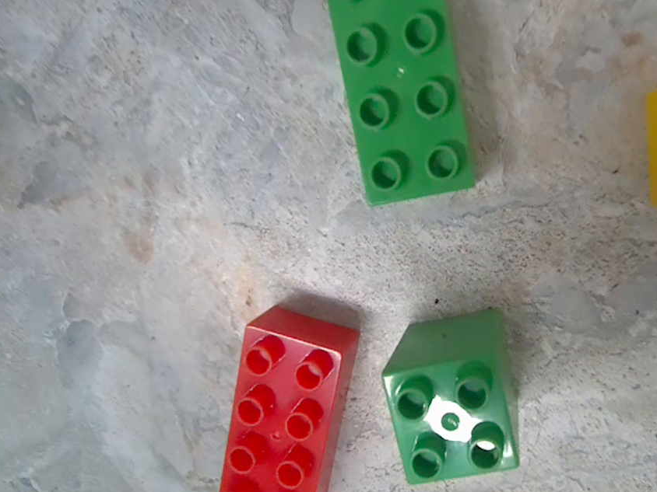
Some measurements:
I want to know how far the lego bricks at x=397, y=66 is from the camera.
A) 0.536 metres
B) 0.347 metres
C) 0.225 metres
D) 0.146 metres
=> D) 0.146 metres
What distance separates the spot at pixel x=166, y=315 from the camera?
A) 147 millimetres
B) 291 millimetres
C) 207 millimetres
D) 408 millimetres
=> C) 207 millimetres
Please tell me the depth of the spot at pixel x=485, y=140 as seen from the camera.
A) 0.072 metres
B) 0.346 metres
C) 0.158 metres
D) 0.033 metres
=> C) 0.158 metres
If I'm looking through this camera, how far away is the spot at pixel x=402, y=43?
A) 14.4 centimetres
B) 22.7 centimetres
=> A) 14.4 centimetres
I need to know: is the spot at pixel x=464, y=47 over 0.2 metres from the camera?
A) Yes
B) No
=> B) No
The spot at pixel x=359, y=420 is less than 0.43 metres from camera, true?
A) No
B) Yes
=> B) Yes
